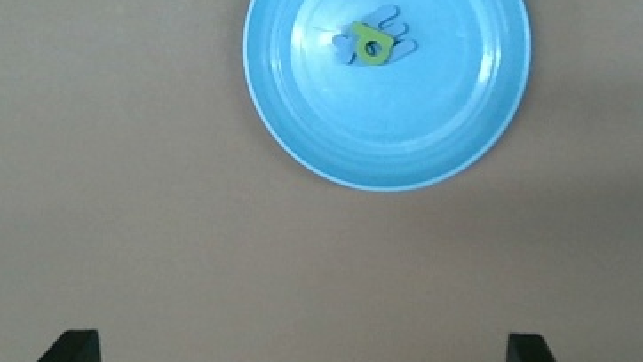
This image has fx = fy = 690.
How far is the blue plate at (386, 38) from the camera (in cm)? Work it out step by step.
Actual size: about 19.8 cm
Edge pixels: (244, 47), (530, 47)
Size in the image = 530 - 244 = 286 px
Distance from the camera = focal length * actual size / size in the image = 690 * 19.8 / 286 = 47.8 cm
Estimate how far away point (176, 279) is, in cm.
52.3
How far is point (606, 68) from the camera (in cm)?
49.7
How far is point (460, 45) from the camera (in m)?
0.49
